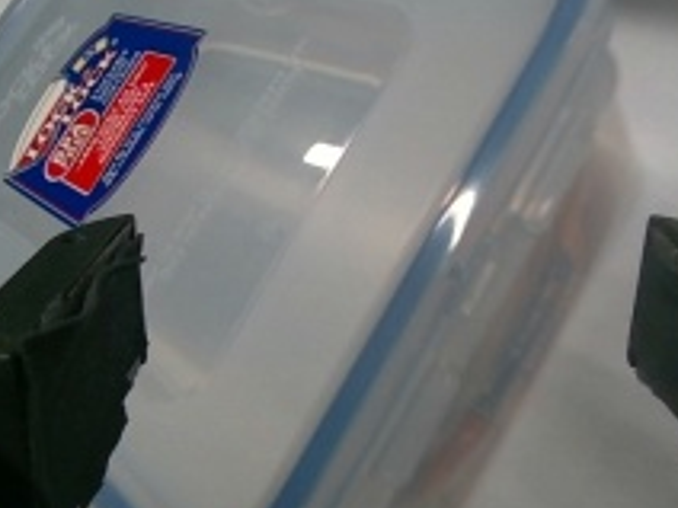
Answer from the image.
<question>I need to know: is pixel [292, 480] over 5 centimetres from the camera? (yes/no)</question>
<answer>yes</answer>
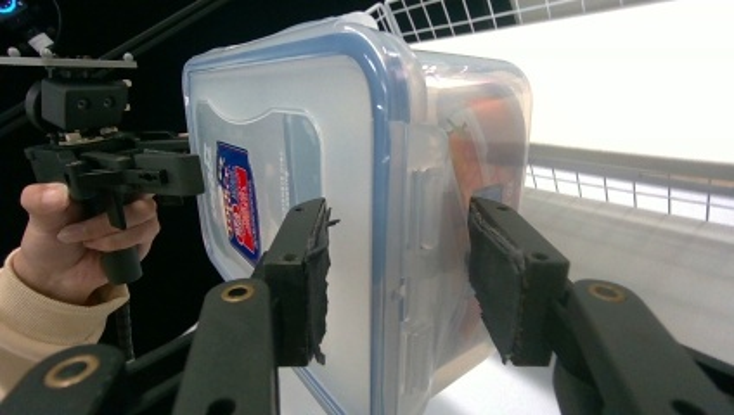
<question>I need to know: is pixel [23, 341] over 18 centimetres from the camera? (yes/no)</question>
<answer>yes</answer>
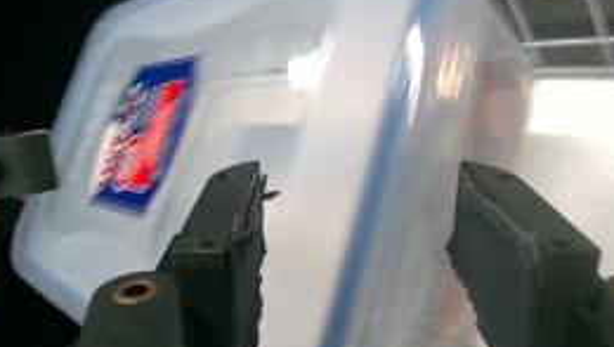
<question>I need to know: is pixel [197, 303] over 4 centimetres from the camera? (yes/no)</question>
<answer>yes</answer>
